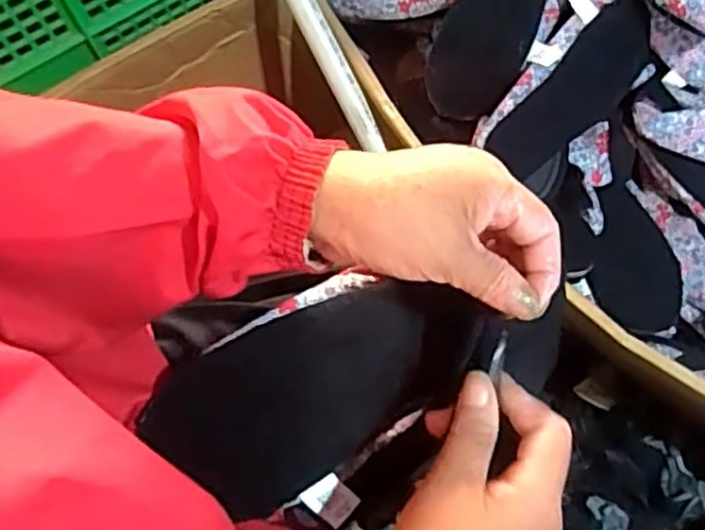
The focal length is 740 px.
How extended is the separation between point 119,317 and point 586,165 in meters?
0.48

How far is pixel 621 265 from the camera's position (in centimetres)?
71.5

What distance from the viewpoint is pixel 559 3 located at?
665 millimetres

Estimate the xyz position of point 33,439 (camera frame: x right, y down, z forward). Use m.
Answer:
(-0.124, 0.068, 0.316)

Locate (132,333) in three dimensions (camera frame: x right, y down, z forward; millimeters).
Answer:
(-124, 38, 449)

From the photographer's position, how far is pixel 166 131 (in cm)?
34.8

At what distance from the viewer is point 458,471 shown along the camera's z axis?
337 millimetres

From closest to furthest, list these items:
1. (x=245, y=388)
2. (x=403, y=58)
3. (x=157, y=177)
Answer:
(x=157, y=177) < (x=245, y=388) < (x=403, y=58)

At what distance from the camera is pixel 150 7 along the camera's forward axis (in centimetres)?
72.3

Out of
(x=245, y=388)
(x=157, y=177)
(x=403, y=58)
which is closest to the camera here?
(x=157, y=177)

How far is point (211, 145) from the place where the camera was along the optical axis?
0.32m

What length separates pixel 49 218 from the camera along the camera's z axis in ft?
1.15

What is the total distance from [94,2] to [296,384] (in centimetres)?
45.3

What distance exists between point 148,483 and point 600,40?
54.5cm

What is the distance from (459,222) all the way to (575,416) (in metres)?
0.51

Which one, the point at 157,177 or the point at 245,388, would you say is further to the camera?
the point at 245,388

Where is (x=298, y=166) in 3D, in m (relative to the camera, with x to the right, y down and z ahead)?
(-0.023, -0.045, 0.334)

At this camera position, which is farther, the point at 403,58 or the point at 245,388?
the point at 403,58

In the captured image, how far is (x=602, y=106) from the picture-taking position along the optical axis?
678mm

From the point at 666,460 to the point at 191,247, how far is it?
22.71 inches

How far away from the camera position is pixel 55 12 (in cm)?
66.9

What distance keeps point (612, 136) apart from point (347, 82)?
26.9 cm
